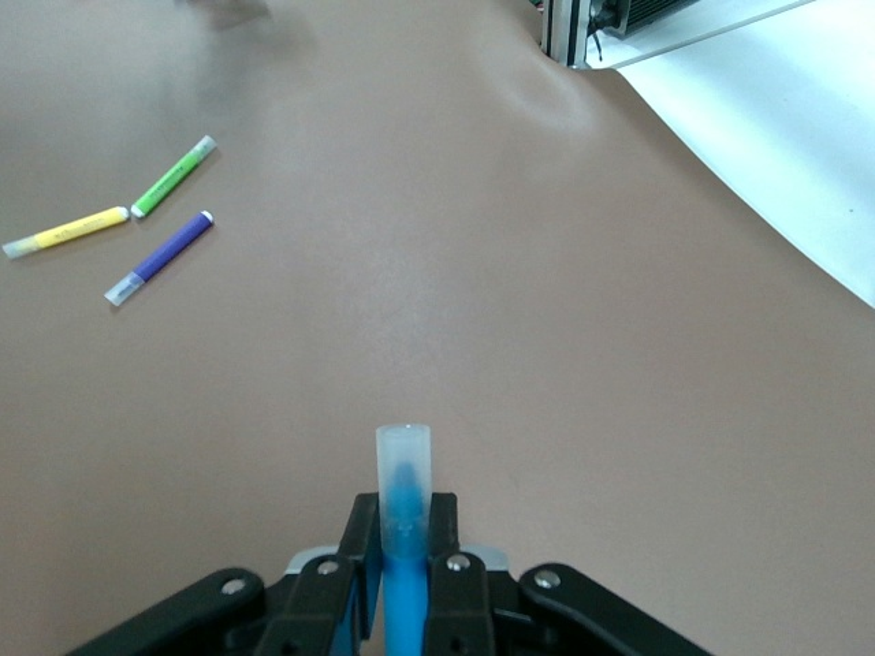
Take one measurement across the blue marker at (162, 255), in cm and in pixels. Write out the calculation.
Real span ≈ 13.1 cm
Edges: (109, 301), (210, 215)
Span in the image = √((210 - 109)² + (301 - 215)²) = 133 px
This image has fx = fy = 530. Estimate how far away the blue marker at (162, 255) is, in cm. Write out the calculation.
Depth = focal length · real span / span in the image = 530 · 13.1 / 133 = 52.2 cm
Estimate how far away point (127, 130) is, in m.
0.687
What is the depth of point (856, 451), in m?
0.360
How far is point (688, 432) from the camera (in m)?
0.383
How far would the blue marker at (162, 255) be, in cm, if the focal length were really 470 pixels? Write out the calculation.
Depth = focal length · real span / span in the image = 470 · 13.1 / 133 = 46.3 cm
